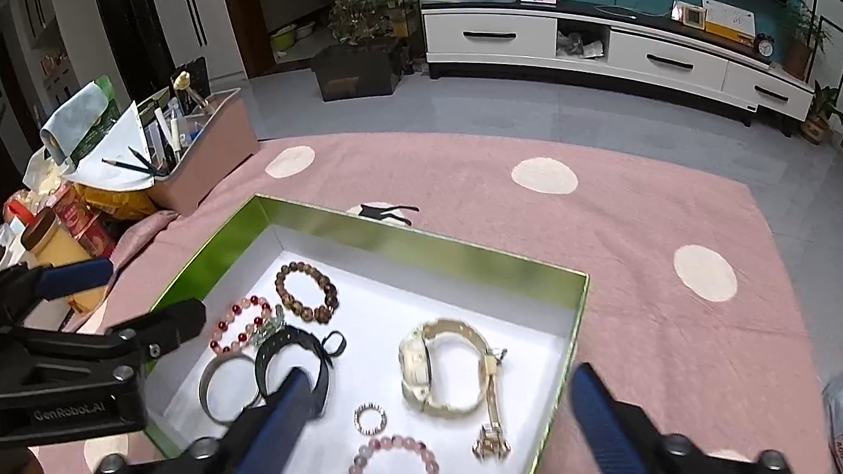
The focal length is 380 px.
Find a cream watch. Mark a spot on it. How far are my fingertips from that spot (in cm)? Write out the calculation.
Where the fingertips would meet: at (446, 372), depth ≈ 12.9 cm
Cream watch: at (412, 351), depth ≈ 22.1 cm
Ahead = object depth - fingertip depth = 22.1 - 12.9 = 9.2 cm
Right of the fingertips ≈ -1.9 cm
Down from the fingertips ≈ 1.2 cm
Distance = √(ahead² + right² + down²) = √(9.2² + (-1.9)² + 1.2²) = 9.5 cm
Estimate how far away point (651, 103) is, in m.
1.45
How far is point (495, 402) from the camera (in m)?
0.22
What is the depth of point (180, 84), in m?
0.32
